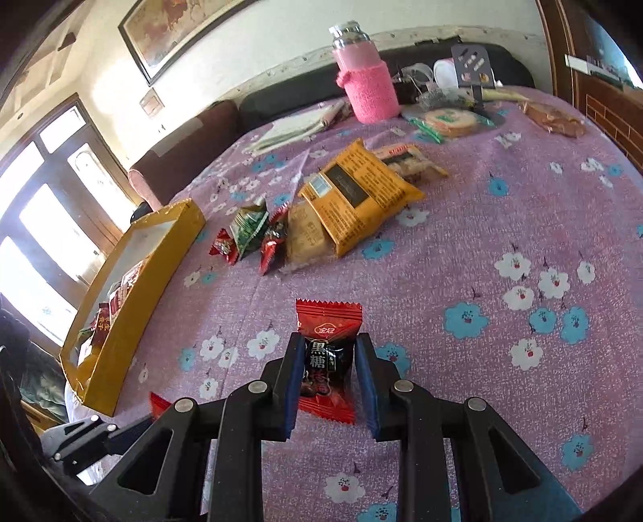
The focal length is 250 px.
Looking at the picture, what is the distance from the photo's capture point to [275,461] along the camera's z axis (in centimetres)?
11.0

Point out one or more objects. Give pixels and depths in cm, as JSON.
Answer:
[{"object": "large orange snack packet", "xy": [362, 195], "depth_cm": 17.9}, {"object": "red-and-black brown-sugar candy", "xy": [326, 357], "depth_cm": 11.1}, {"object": "green sachet", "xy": [250, 227], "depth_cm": 21.8}, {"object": "pale biscuit pack", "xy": [308, 237], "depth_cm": 20.7}]

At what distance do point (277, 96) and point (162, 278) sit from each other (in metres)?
1.54

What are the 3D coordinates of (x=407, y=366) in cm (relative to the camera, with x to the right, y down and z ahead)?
(4.3, 4.9, 12.3)

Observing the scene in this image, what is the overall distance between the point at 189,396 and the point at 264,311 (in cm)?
9.8

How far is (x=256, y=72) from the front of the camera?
1298 mm

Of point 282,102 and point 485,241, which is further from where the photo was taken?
point 282,102

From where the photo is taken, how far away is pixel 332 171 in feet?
0.68

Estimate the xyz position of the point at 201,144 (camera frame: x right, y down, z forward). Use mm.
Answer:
(-838, -879, 1321)

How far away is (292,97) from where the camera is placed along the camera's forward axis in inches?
48.75

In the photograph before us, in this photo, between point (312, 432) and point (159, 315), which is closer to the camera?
point (312, 432)

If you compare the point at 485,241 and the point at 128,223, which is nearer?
the point at 485,241

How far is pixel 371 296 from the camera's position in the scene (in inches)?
6.28

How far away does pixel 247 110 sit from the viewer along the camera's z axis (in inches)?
53.90

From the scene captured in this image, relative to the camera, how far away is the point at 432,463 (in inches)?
1.72

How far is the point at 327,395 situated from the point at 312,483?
54 mm

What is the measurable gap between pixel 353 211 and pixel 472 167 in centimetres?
13.9

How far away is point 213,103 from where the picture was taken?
1.41m
